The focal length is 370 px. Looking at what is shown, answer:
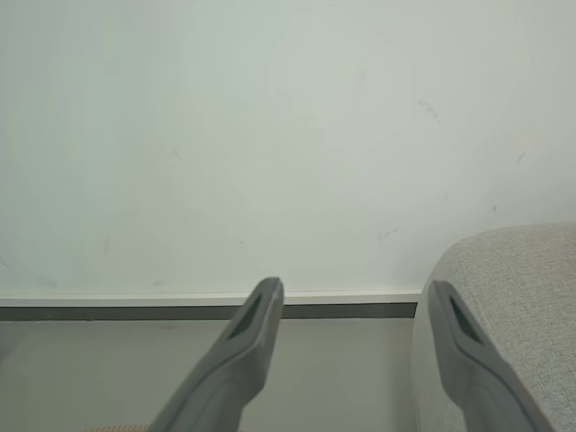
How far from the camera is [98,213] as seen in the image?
31.18 inches

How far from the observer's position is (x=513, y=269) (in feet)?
1.056

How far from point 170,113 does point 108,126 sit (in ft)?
0.384

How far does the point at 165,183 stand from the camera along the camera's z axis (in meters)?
0.735

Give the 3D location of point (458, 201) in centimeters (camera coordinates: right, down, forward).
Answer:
(30.4, -3.0, 63.4)

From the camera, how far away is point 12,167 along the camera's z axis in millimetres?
785

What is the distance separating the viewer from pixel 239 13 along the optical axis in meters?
0.591

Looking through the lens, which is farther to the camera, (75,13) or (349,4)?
(75,13)

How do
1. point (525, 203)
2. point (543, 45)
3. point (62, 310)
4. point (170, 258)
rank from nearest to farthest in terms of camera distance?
point (543, 45) → point (525, 203) → point (170, 258) → point (62, 310)

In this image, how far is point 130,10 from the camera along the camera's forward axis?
2.042 feet

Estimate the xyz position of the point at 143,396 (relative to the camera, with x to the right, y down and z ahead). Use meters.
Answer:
(-0.264, 0.330, 0.693)

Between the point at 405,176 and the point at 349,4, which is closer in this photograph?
the point at 349,4

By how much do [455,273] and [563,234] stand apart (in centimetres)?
12.2

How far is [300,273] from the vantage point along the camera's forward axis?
767 mm

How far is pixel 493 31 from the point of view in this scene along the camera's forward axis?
0.520 m

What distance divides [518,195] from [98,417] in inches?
32.86

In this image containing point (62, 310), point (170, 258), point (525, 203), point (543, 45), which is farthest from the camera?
point (62, 310)

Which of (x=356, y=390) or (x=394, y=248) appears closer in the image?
(x=356, y=390)

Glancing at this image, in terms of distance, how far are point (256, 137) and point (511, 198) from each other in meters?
0.458

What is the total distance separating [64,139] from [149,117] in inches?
6.62

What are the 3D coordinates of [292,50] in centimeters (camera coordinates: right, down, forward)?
(0.9, -24.5, 59.5)

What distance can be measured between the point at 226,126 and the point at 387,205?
30.3 cm

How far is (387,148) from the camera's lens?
0.624 m
